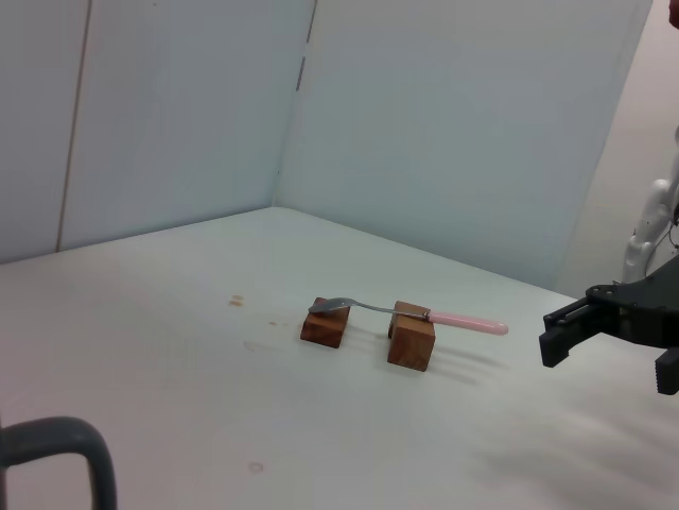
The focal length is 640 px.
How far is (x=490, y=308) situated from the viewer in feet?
2.159

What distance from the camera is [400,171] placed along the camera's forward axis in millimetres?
843

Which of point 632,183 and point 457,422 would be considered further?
point 632,183

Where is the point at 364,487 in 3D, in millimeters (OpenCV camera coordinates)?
(16, 114, 322)

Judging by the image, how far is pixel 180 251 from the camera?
615 millimetres

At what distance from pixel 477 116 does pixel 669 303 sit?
507 millimetres

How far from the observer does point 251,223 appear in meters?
0.773

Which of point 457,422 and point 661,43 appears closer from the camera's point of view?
point 457,422

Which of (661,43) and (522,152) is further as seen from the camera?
(661,43)

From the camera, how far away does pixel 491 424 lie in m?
0.416

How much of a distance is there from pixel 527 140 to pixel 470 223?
0.122m

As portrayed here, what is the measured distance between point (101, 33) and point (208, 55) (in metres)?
0.154

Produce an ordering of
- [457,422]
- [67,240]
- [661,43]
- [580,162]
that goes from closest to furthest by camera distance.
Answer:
[457,422]
[67,240]
[580,162]
[661,43]

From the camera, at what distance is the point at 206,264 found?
594 mm

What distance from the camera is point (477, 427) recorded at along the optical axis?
40.7 cm

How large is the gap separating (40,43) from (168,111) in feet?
0.543

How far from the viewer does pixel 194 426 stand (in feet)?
1.116

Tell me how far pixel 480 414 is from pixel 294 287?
0.726 feet

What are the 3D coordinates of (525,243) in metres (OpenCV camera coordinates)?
(0.242, -0.017, 0.811)

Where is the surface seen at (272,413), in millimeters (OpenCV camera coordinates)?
(-34, 89, 368)

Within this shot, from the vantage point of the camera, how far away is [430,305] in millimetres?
623

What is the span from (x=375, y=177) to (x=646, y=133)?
688mm

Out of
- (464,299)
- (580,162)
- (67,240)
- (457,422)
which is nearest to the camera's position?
(457,422)
